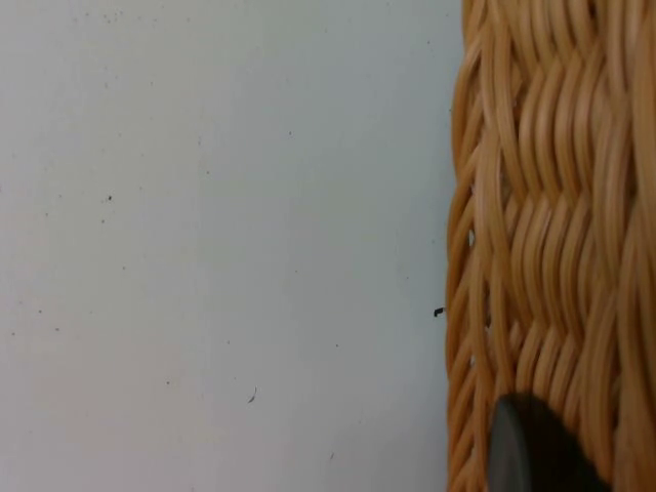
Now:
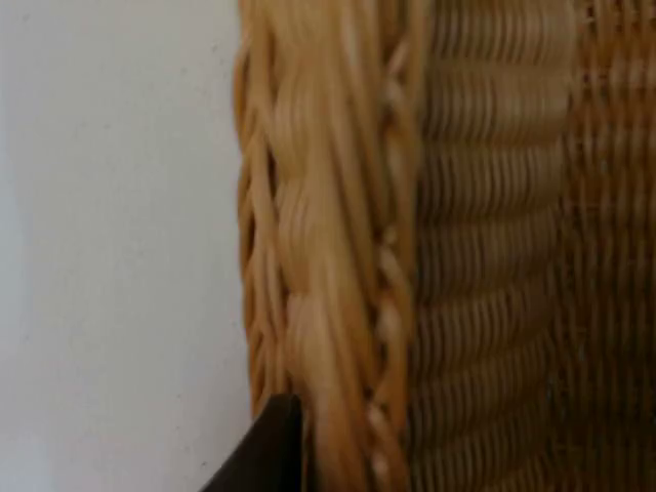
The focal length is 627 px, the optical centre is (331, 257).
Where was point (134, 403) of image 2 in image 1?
[368, 230]
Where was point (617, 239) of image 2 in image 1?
out of view
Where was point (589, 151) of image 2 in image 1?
out of view
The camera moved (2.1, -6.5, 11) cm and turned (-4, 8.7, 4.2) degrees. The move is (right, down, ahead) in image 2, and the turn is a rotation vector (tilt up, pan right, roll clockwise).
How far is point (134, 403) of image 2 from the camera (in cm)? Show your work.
In image 1: (368, 230)
Lens distortion: small
Without the rotation = (368, 230) rotated by (4, -8.7, -4.2) degrees = (269, 187)
Disparity in y = 187 - 403 = -216 px
Pixels from centre = 187 - 257 = -70 px
Depth = (focal length * move down - pixels from centre * move ahead) / disparity = (627 * (-6.5) - (-70) * 11) / (-216) = (-4075.5 - (-770)) / (-216) = -3305.5 / (-216) = 15.3 cm
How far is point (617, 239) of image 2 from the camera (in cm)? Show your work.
In image 1: out of view, so can't triangulate
Depth: about 17.4 cm
